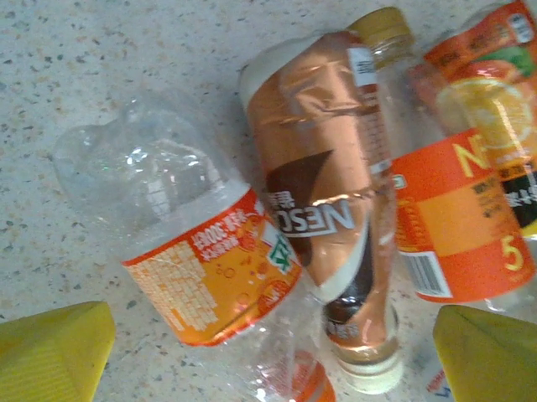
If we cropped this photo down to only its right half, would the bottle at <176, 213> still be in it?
no
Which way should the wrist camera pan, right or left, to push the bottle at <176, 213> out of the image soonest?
right
